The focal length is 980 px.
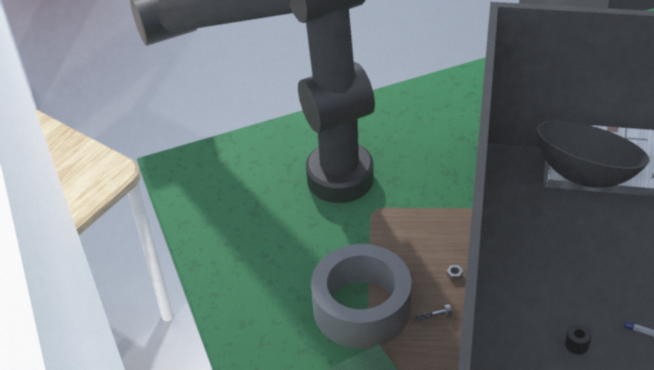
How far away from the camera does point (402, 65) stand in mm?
2773

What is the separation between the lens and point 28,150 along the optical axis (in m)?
0.79

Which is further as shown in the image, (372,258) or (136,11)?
(136,11)

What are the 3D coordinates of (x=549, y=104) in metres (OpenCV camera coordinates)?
(0.279, -0.101, 1.226)

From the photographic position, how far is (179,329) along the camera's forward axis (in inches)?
85.16

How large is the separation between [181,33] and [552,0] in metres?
1.19

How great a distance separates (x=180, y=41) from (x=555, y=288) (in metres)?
1.99

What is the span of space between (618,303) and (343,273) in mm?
310

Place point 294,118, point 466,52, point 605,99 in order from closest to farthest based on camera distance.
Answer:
point 605,99 < point 294,118 < point 466,52

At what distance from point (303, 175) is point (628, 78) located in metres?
0.42

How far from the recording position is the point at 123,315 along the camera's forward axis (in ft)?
7.21

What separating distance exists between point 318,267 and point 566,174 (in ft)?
0.96

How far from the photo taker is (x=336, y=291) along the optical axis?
1.13 meters

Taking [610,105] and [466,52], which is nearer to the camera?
[610,105]

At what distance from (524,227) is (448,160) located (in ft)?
0.48

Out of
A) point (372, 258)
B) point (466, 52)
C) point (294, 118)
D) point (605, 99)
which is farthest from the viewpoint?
point (466, 52)

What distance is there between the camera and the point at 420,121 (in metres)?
1.33

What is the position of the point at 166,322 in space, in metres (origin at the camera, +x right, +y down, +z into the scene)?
(-0.358, 0.307, 2.178)

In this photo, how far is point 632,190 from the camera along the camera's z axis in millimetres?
1179

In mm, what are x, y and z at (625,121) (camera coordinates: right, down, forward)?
(373, -80, 1225)

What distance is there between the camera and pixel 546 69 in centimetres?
118.8

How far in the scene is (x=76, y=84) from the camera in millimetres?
2780
